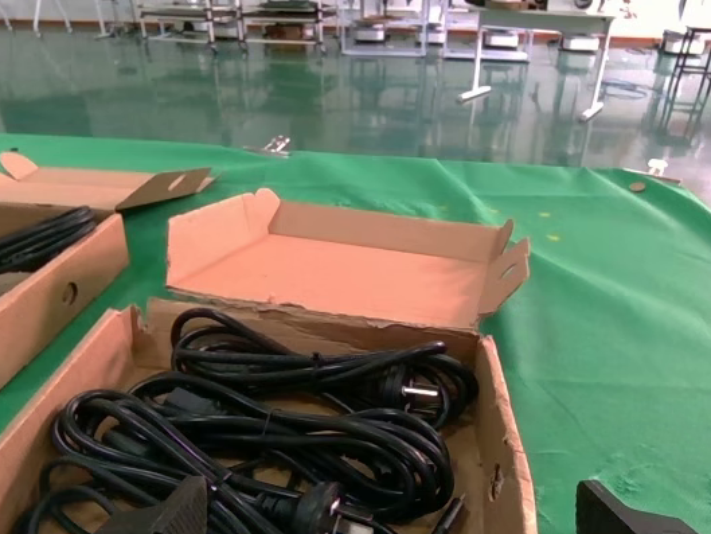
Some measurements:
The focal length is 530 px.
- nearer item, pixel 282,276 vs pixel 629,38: Pixel 282,276.
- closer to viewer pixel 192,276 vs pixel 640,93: Pixel 192,276.
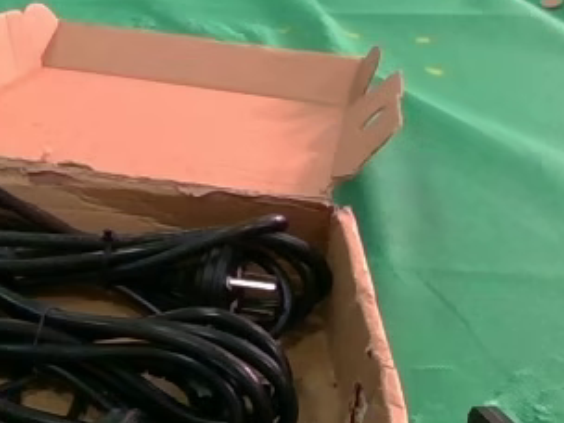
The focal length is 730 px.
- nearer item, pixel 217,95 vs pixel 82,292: Pixel 82,292.
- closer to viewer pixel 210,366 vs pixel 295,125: Pixel 210,366.
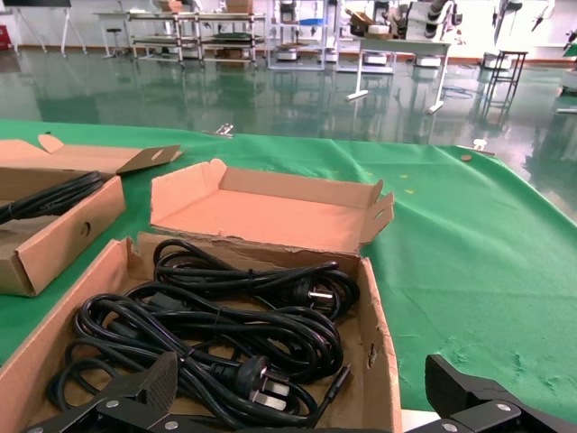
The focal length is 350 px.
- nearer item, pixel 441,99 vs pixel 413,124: Pixel 413,124.
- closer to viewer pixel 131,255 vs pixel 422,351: Pixel 422,351.
